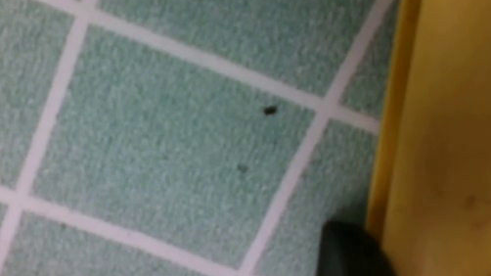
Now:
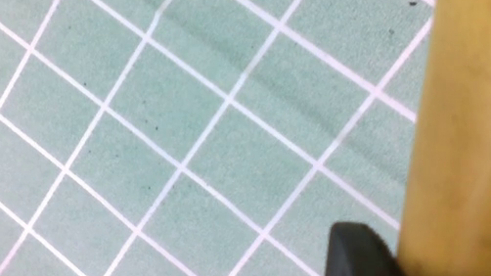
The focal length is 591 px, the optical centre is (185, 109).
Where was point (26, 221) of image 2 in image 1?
out of view
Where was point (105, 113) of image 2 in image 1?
out of view
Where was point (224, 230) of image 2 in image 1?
out of view
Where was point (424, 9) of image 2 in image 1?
[292, 116]
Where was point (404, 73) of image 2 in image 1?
[283, 237]
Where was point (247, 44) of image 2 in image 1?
out of view
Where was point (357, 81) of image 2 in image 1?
[201, 268]
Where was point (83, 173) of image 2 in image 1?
out of view
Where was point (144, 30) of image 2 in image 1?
out of view
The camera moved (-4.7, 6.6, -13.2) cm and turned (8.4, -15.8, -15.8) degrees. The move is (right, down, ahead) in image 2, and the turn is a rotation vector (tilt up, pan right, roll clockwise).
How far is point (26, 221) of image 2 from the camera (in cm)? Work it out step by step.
Same point in image 1: out of view, so can't triangulate
Depth by eye ≈ 30.9 cm
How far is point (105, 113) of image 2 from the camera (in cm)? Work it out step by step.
Same point in image 1: out of view, so can't triangulate
Depth by eye ≈ 28.6 cm
